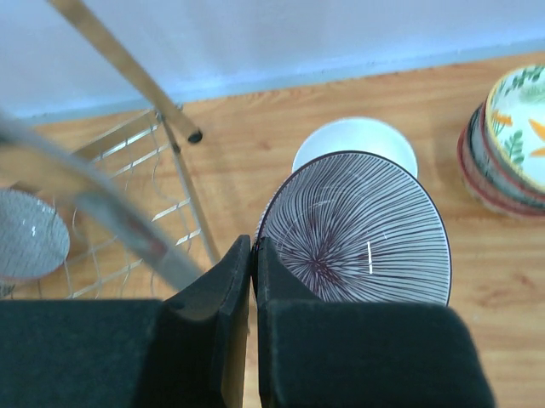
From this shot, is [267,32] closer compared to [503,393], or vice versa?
[503,393]

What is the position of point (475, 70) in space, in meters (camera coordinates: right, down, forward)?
(0.251, -0.161, 0.401)

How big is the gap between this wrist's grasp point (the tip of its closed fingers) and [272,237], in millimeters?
9

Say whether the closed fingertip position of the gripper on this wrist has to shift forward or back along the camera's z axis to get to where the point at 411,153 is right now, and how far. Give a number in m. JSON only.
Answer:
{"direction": "forward", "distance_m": 0.165}

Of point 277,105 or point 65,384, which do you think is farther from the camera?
point 277,105

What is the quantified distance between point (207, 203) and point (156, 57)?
8.56 inches

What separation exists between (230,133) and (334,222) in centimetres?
31.5

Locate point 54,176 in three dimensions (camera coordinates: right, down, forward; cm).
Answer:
(-8.6, -1.0, 13.2)

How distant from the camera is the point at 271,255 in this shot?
0.118 metres

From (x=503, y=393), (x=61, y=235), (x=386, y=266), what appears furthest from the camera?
(x=61, y=235)

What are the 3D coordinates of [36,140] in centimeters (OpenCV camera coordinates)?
(-8.8, -2.3, 12.3)

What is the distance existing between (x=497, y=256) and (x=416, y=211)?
23.0 centimetres

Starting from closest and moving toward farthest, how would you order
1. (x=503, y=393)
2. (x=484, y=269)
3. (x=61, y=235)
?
(x=503, y=393), (x=484, y=269), (x=61, y=235)

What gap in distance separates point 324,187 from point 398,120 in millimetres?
287

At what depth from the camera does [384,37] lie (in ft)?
1.364

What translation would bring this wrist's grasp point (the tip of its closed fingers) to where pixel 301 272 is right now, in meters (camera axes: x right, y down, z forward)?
(0.022, 0.015, 0.012)

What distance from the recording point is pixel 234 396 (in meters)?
0.079

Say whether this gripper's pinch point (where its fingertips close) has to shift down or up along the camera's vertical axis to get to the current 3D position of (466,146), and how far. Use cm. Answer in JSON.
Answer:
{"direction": "up", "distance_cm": 7.0}

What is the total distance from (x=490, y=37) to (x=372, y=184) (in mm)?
390

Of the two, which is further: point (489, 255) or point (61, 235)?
point (61, 235)

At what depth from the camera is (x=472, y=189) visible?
30.2 cm

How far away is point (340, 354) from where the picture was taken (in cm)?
3.1

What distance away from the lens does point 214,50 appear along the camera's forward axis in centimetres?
44.2

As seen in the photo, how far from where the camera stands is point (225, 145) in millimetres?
447

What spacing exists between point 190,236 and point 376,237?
0.281 m

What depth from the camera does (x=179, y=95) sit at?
50.4cm

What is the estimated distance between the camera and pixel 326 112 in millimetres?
428
